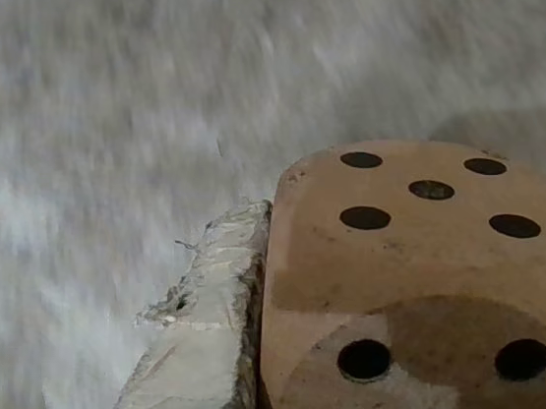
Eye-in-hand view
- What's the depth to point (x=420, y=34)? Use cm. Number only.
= 13.6
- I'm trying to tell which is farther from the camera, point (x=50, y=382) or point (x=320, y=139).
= point (x=50, y=382)
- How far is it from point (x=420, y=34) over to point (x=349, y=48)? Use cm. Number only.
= 1.6
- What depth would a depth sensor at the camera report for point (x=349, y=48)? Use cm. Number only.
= 14.2
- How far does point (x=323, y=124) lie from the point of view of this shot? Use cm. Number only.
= 15.0
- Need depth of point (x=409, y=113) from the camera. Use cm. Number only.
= 14.3
